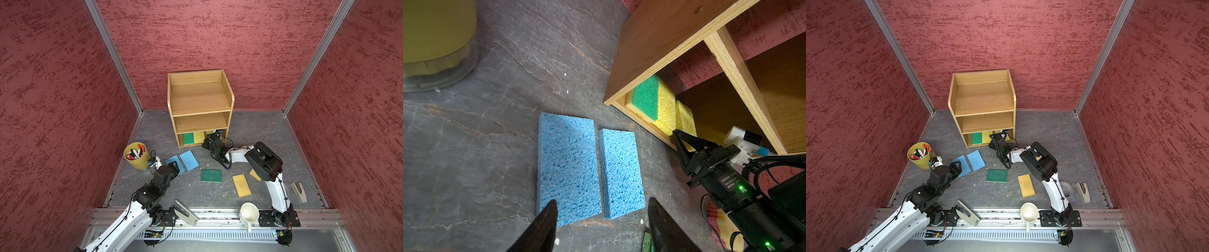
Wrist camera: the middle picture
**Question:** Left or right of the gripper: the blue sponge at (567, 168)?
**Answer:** left

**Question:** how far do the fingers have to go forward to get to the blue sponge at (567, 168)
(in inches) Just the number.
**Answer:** 2.8

